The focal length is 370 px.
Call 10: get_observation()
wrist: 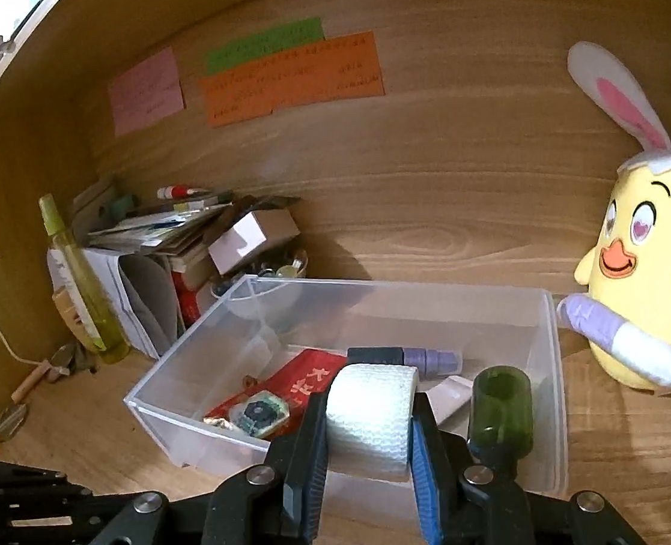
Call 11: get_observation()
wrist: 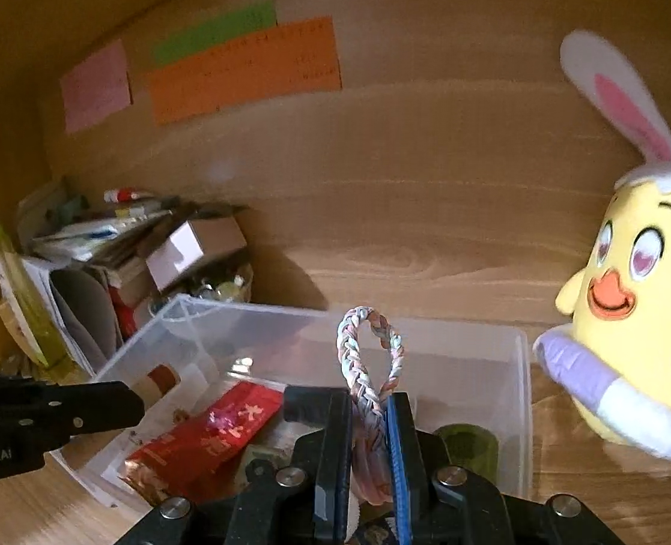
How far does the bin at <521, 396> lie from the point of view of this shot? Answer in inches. about 6.1 inches
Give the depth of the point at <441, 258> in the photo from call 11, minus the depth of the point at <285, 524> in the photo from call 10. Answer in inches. 9.8 inches
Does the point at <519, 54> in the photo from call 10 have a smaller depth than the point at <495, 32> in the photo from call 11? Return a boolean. false
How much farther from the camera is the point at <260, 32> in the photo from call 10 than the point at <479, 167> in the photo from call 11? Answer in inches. 2.2 inches
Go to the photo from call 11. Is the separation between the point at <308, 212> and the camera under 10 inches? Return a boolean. false
